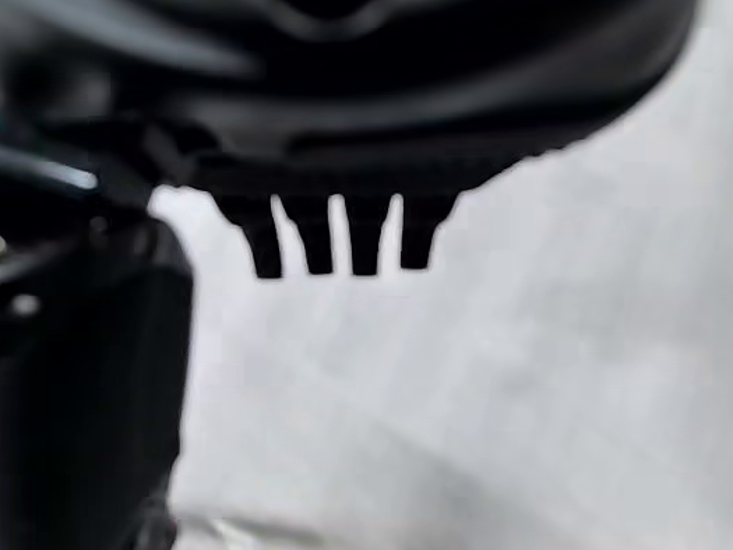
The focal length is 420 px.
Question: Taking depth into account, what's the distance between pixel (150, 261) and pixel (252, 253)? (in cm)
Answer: Approx. 7cm.

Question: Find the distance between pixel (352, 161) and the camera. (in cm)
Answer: Approx. 7cm.

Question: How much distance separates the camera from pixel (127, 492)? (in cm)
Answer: Approx. 7cm.

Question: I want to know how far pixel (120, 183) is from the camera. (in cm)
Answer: Approx. 6cm.

